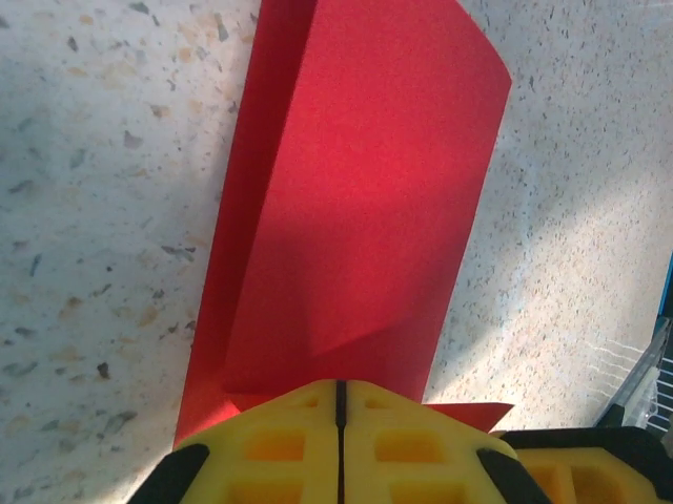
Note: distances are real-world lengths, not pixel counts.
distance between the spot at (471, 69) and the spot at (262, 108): 0.07 m
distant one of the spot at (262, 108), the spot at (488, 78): the spot at (488, 78)
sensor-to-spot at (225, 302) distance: 0.09 m
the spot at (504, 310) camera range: 0.19 m
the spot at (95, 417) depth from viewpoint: 0.08 m
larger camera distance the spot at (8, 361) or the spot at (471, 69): the spot at (471, 69)
